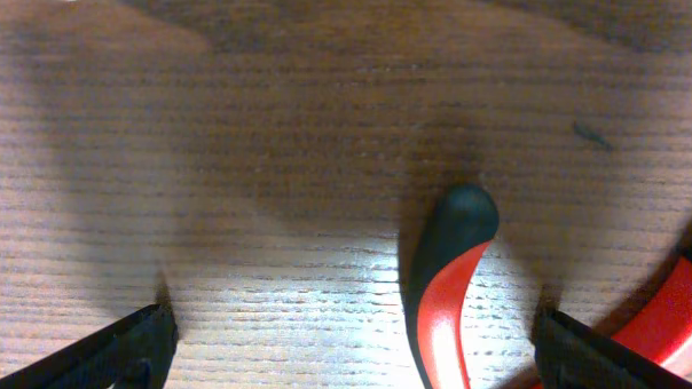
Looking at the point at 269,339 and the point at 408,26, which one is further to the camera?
the point at 269,339

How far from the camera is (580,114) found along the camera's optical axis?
73 mm

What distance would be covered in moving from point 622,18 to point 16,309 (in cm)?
15.2

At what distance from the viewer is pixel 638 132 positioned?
7.4 centimetres

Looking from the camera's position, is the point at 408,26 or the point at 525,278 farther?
the point at 525,278

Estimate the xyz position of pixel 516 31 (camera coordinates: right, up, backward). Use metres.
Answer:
(0.032, 0.030, -0.068)

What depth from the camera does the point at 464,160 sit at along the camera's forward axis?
0.078m

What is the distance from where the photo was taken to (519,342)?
97 millimetres

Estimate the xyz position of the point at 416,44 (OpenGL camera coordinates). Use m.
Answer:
(0.013, 0.028, -0.069)

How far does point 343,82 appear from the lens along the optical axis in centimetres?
7.3

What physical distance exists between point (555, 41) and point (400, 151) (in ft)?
0.116

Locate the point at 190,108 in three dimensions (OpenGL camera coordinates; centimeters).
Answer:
(-3.1, 1.7, -7.6)

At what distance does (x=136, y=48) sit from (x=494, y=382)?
11.9cm

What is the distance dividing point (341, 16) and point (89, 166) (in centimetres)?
6.2

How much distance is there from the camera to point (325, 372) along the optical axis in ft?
0.336

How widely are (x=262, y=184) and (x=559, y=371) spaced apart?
8.0 centimetres

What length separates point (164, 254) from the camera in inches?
3.53

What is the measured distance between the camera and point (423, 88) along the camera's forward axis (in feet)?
0.238

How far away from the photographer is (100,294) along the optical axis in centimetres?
9.5

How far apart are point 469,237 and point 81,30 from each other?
0.083 metres

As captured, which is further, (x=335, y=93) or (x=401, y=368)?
(x=401, y=368)
